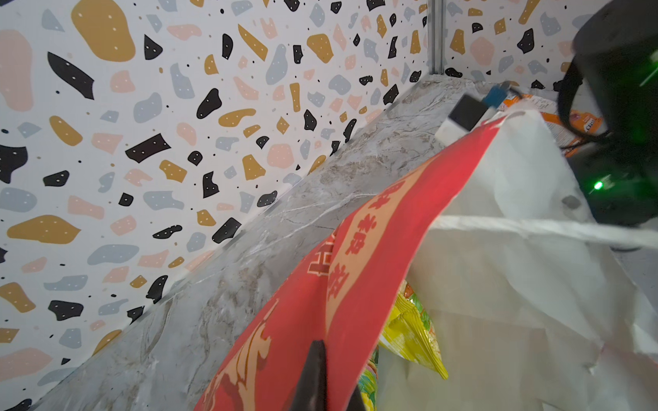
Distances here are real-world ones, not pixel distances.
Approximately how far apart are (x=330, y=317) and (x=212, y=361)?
1.118 ft

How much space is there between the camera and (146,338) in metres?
0.403

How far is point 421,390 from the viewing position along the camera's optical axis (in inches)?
10.31

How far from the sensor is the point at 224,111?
419 mm

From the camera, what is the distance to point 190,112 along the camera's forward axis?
0.389 metres

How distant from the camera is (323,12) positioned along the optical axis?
1.498ft

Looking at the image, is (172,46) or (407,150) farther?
(407,150)

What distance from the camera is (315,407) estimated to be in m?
0.064

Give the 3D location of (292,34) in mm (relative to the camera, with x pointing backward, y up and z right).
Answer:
(-440, 269, -61)

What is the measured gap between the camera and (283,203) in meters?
0.516

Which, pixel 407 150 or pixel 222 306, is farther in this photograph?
pixel 407 150

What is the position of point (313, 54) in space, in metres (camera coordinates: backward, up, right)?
(-0.477, 0.259, -0.028)

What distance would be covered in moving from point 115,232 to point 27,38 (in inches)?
9.06

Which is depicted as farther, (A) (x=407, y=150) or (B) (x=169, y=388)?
(A) (x=407, y=150)

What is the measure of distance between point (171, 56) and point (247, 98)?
0.115 m

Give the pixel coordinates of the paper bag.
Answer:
[366,247]

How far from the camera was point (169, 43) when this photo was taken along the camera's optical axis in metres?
0.343

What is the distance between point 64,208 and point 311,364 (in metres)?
0.428
